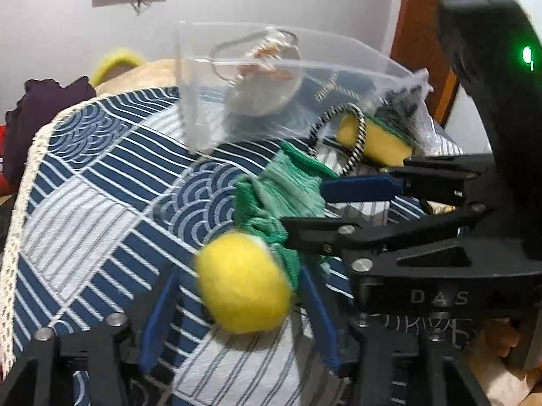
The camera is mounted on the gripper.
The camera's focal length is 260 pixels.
(1) With fake shallow focus locked on the nearest part of the scene, which of the yellow felt ball located at (242, 284) or the green knit sock located at (279, 196) would look crisper?
[A] the yellow felt ball
[B] the green knit sock
Solution: [A] the yellow felt ball
(2) Suppose the green knit sock located at (279, 196) were placed in the yellow felt ball located at (242, 284)'s spot. Would it appear smaller in the camera image than it does now?
[A] no
[B] yes
Solution: [A] no
